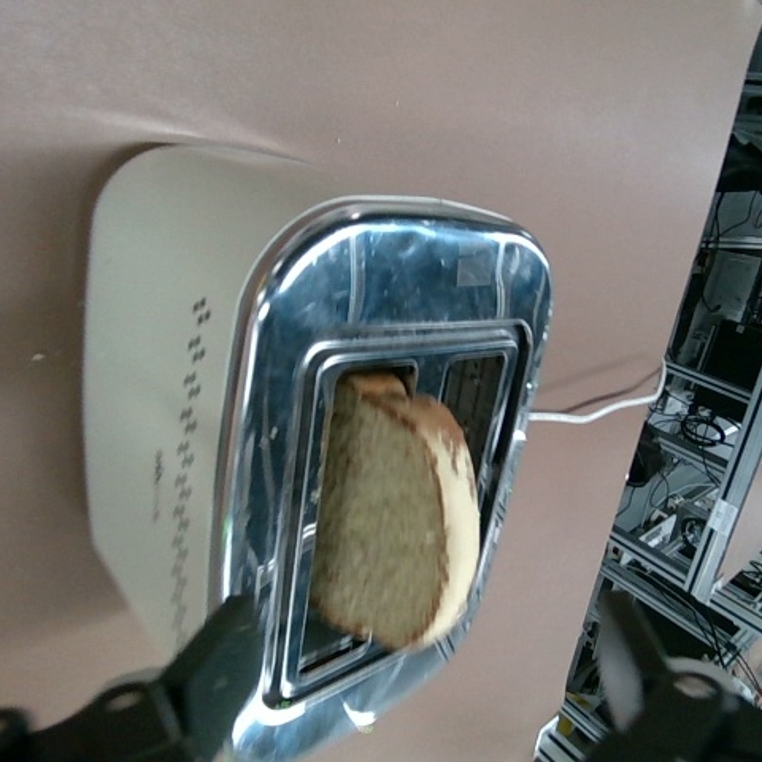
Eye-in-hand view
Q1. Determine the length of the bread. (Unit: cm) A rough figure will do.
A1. 10

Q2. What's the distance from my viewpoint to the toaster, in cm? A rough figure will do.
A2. 23

